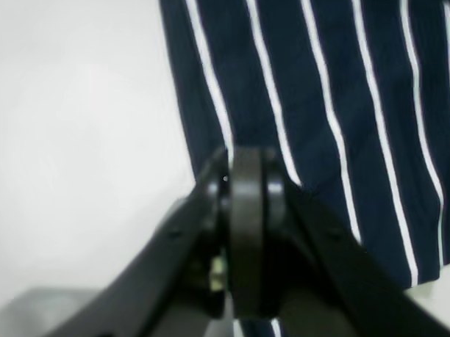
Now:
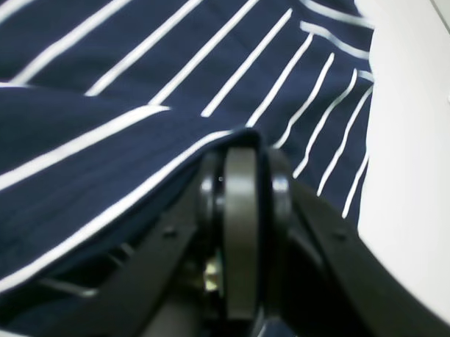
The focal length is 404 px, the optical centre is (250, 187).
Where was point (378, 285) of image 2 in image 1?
on the gripper
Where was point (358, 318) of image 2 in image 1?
on the gripper
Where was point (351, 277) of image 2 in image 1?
on the gripper
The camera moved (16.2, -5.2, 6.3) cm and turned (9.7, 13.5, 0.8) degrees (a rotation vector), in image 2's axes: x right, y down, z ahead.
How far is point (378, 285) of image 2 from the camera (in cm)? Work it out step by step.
Match in image 1: it moves with the camera, so can't triangulate
Depth: about 7.0 cm
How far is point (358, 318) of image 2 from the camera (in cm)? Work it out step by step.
Match in image 1: it moves with the camera, so can't triangulate
Depth: about 6.3 cm
